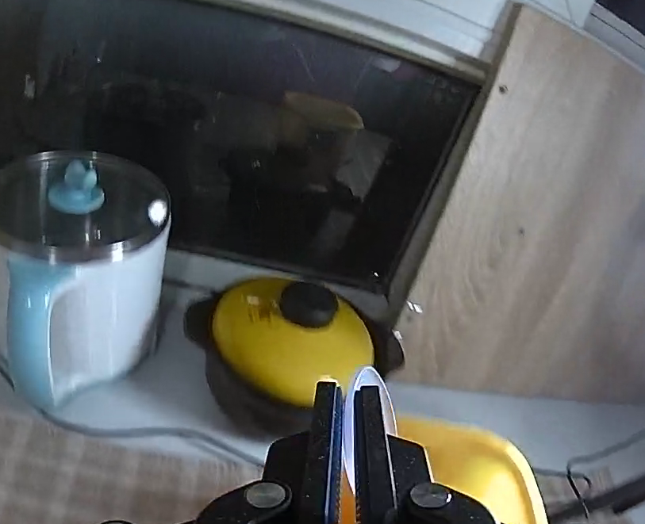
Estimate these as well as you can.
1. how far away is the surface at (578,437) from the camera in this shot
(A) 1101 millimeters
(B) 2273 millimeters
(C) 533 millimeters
C
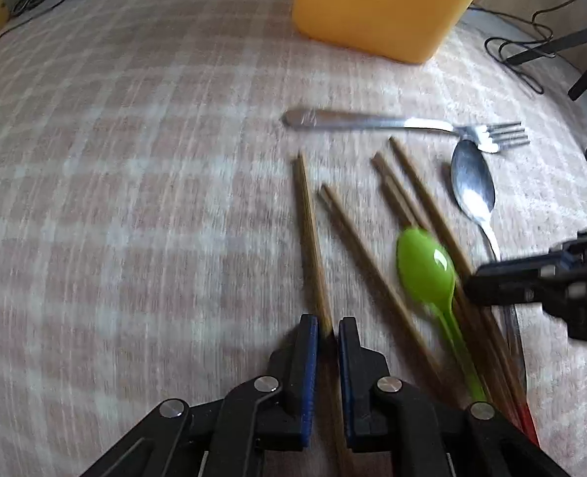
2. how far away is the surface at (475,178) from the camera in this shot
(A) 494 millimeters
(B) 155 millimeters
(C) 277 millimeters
B
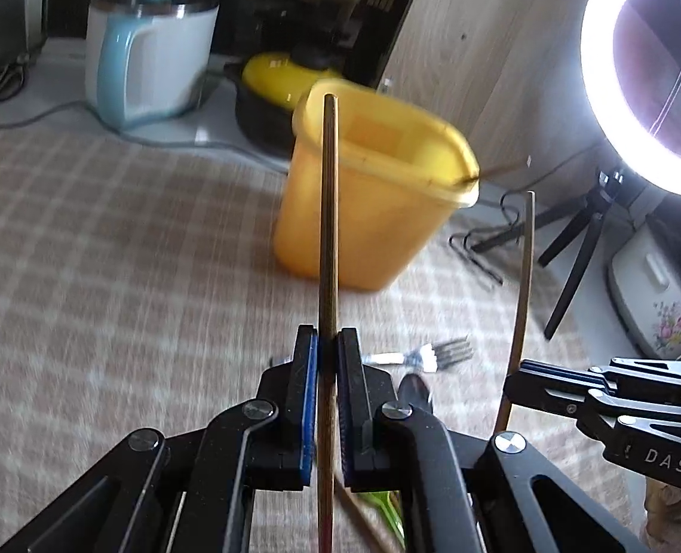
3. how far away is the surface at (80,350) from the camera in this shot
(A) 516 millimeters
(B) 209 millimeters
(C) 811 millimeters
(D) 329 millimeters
B
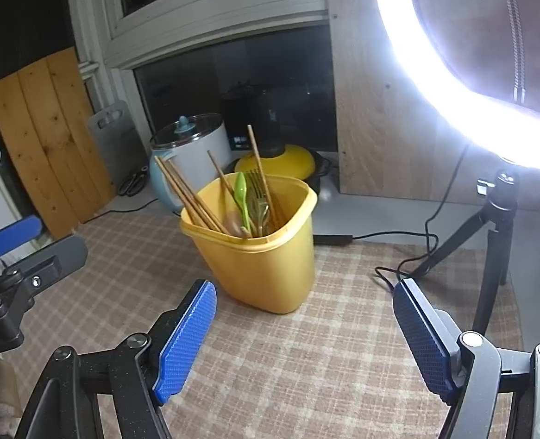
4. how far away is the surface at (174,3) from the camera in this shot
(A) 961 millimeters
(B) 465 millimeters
B
